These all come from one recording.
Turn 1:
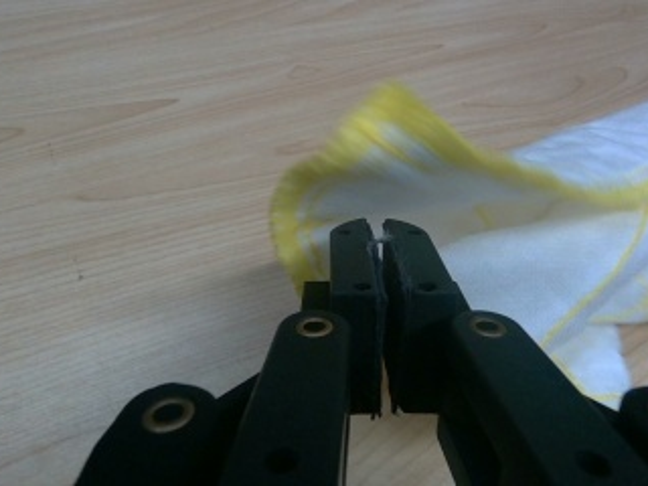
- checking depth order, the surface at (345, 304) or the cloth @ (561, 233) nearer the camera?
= surface at (345, 304)
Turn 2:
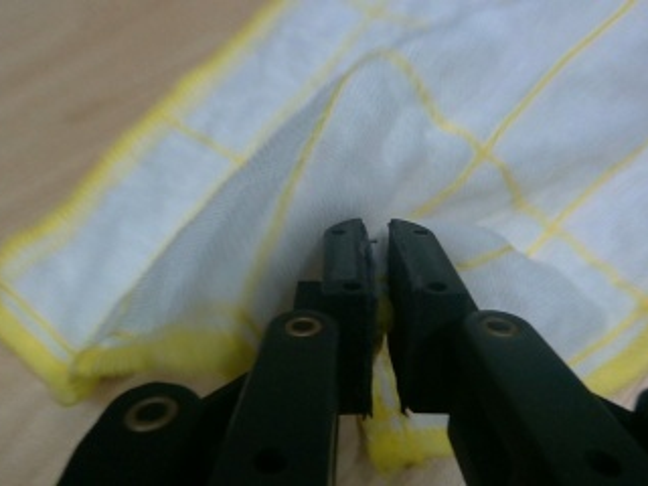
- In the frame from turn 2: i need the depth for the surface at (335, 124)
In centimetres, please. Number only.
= 12.6
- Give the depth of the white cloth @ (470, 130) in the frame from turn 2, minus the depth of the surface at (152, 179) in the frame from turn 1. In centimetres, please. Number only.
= -5.1
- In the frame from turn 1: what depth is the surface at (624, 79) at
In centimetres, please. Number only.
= 29.3
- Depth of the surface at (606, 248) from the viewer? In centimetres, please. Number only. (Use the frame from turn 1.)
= 19.2
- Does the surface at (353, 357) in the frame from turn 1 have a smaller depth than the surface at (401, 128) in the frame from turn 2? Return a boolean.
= true
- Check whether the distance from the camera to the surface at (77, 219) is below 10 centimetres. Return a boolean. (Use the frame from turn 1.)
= false
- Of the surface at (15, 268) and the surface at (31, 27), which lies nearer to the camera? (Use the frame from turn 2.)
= surface at (15, 268)
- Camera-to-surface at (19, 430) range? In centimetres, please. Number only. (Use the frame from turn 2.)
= 12.9
